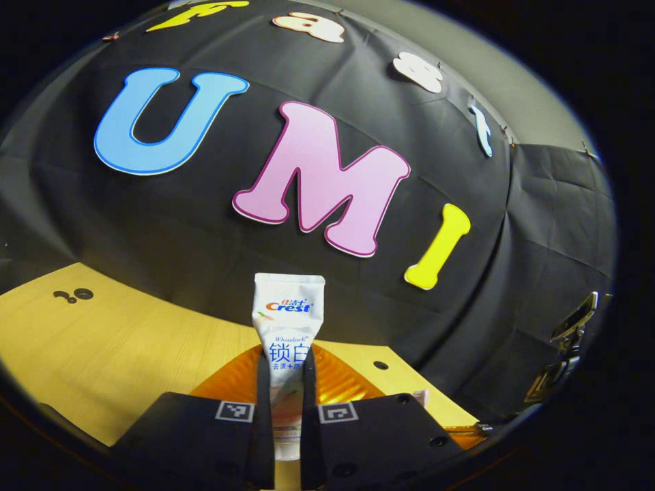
Determine whether the point at 205,247 is positioned at a distance of less than 60 centimetres from the camera. Answer yes or no.
=> Yes
what depth is the point at 121,284 at
=> 36.7 centimetres
Roughly how far is the point at 164,184 from the point at 402,350 in the actual scene?
=> 96.5 centimetres
what's the real distance the point at 121,284 to the point at 123,296
=> 6.8 centimetres
Guess how far the point at 123,296 is from the lens.
=> 33.2 centimetres
